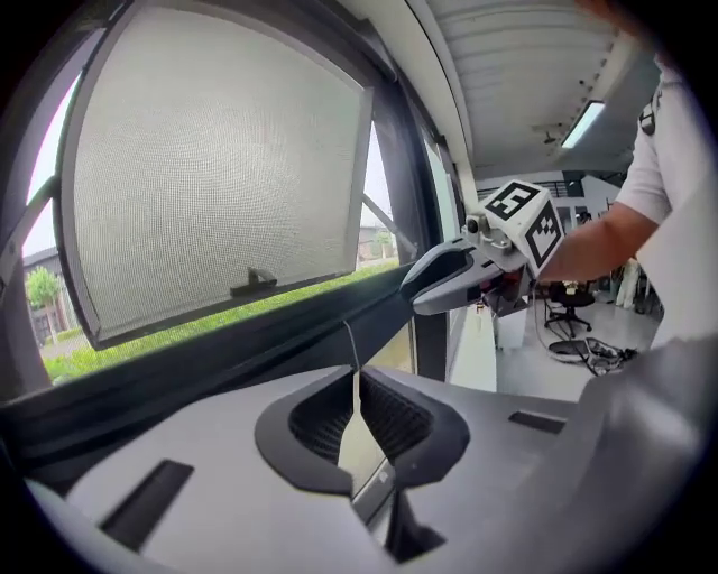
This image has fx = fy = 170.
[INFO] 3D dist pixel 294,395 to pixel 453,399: 0.073 metres
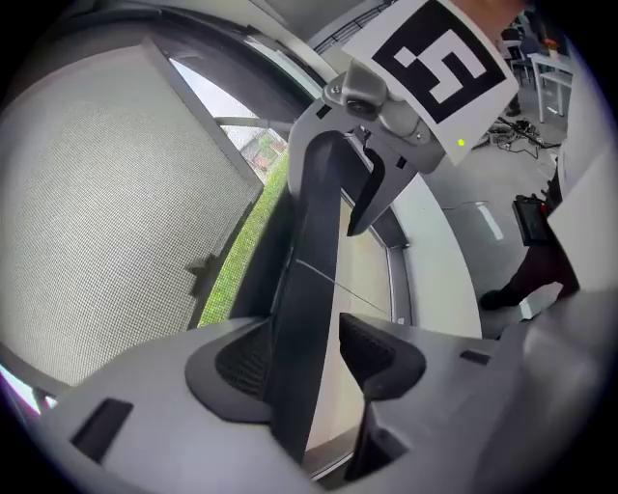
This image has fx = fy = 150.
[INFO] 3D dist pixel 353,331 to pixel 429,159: 0.134 metres
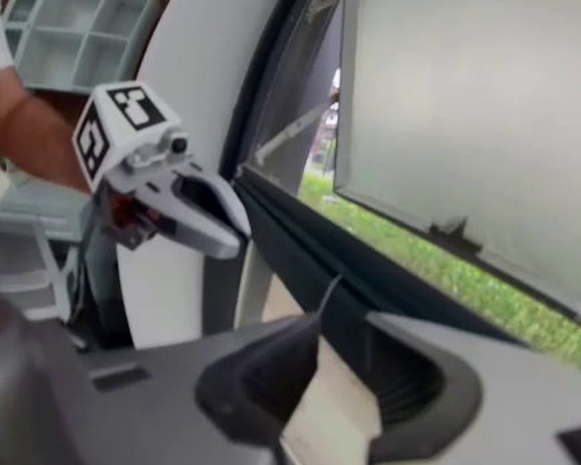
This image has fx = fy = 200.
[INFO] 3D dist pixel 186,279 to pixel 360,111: 0.724 metres
